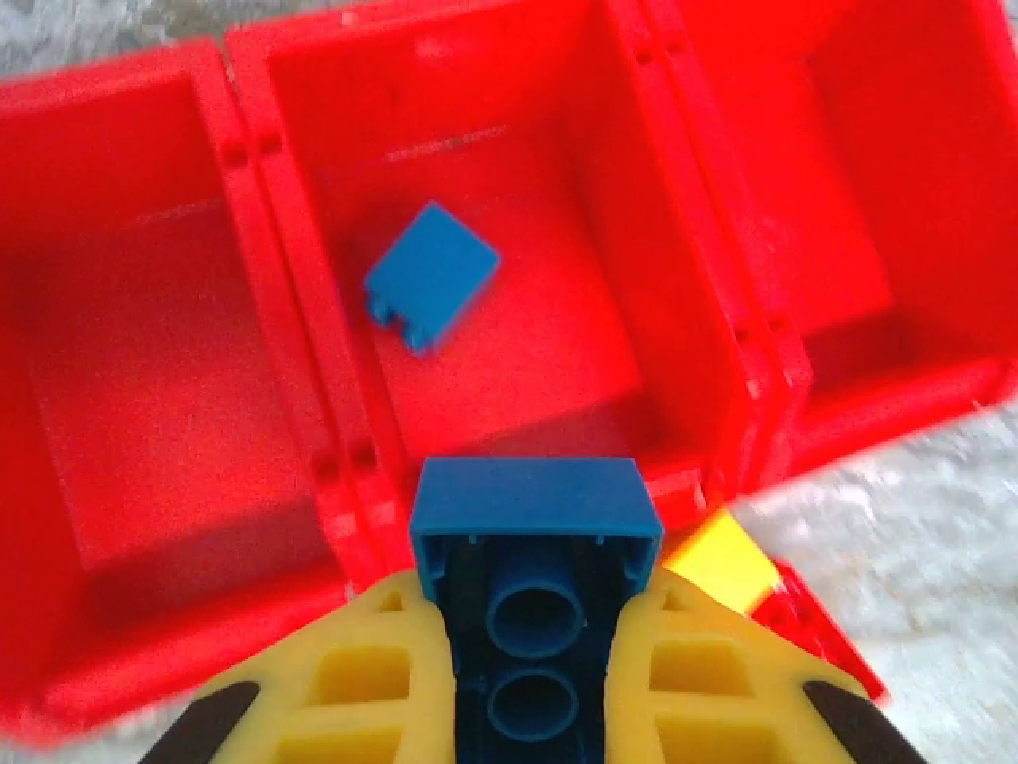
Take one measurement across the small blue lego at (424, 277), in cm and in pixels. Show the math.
Actual span ≈ 3.2 cm
Opposite edges: (390, 249), (464, 310)
Span in pixels = sqrt((464 - 390)^2 + (310 - 249)^2) = 96 px
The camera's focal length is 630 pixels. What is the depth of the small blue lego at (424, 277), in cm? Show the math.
Depth = focal length * actual span / span in pixels = 630 * 3.2 / 96 = 21.0 cm
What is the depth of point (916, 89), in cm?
22.8
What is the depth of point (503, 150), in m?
0.255
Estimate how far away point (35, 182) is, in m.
0.193
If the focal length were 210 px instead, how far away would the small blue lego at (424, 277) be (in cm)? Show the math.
Depth = focal length * actual span / span in pixels = 210 * 3.2 / 96 = 7.0 cm
